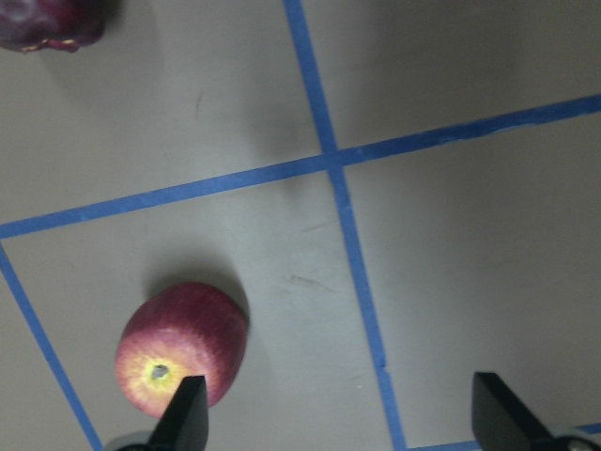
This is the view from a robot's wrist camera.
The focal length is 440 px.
Q: The spot at pixel 192,231 farther than the spot at pixel 502,23 by in cm?
A: About 5.5 cm.
Q: For this image, determine the depth of the red apple near 181,348. [cm]
A: About 25.8 cm.
Q: Of the two, the spot at pixel 302,291 and the spot at pixel 547,111, which is closest to the camera?
A: The spot at pixel 547,111.
Q: Give me the depth of the spot at pixel 410,420. [cm]
A: About 34.0 cm.
Q: If I'm looking through this camera, how far away is the spot at pixel 481,57 in cm?
A: About 24.4 cm.
Q: What depth does the camera see the spot at pixel 408,99 at in cm?
A: About 25.4 cm.
